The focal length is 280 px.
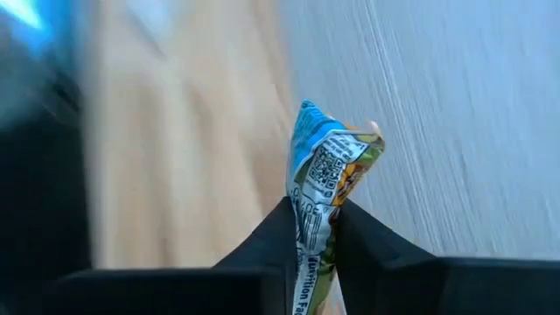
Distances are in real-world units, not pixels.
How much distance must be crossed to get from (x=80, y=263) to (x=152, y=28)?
0.245 metres

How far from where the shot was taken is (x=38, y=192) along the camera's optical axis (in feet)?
0.986

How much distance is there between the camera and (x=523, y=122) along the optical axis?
149 millimetres

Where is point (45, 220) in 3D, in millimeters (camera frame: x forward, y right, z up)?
(294, -250, -65)

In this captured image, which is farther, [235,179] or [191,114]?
[191,114]

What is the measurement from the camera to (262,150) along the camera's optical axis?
0.697ft

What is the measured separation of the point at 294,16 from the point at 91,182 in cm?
25.5

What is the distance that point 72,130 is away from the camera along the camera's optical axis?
0.315 m

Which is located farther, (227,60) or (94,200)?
(94,200)

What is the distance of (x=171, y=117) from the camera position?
255 millimetres

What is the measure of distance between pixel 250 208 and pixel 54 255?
0.230 meters

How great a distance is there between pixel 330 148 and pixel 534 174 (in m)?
0.128

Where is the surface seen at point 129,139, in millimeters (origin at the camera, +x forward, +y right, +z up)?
(274, -151, 19)

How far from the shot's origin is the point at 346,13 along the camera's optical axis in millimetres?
199

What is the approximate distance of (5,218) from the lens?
0.959 feet

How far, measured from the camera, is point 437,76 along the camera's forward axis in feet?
0.556

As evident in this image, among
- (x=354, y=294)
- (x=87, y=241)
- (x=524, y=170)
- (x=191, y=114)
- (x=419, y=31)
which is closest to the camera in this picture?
(x=354, y=294)

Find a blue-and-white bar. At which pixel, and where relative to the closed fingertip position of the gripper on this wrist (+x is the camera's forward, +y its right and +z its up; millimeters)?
(328, 175), offset (-23, 3, 13)
